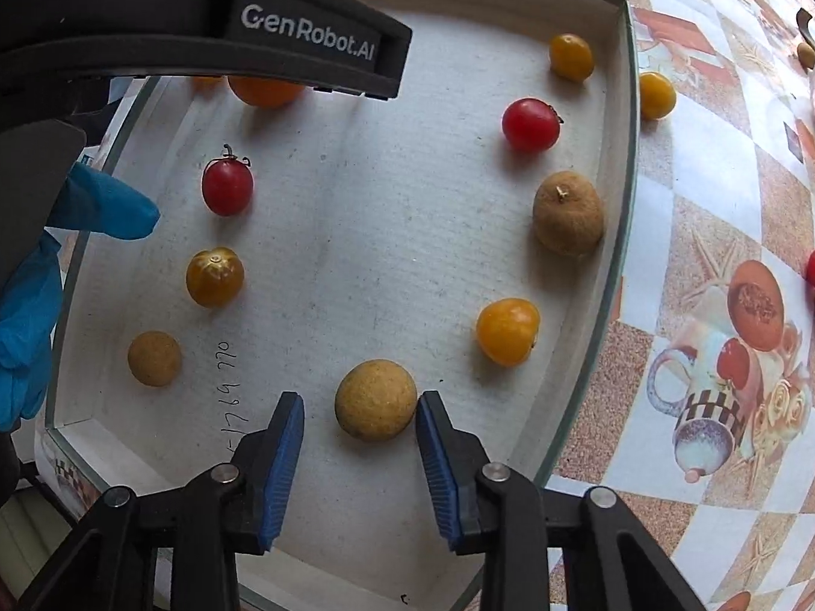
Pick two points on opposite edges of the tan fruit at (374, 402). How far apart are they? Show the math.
Physical span ≈ 2.8 cm
Edges: (365, 441), (385, 359)
Apparent span = √((385 - 365)² + (441 - 359)²) = 84 px
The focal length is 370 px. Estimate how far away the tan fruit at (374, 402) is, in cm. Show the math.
Distance = focal length × physical span / apparent span = 370 × 2.8 / 84 = 12.3 cm
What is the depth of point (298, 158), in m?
0.14
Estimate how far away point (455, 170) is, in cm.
12.9
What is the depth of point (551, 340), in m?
0.12
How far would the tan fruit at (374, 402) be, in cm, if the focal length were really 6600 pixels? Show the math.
Distance = focal length × physical span / apparent span = 6600 × 2.8 / 84 = 220.0 cm
